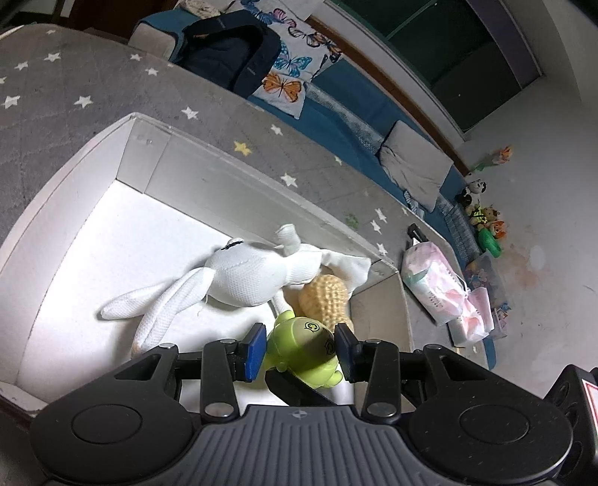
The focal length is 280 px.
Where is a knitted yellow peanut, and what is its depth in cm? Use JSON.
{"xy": [327, 295], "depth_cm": 22.4}
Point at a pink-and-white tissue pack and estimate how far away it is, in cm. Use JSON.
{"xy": [437, 284], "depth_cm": 39.9}
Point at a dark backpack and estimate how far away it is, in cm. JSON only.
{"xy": [232, 49], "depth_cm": 82.2}
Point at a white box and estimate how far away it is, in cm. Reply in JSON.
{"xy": [75, 180], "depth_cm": 11.1}
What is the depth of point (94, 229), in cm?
16.0
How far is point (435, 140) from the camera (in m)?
2.137
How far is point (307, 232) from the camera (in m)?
0.233
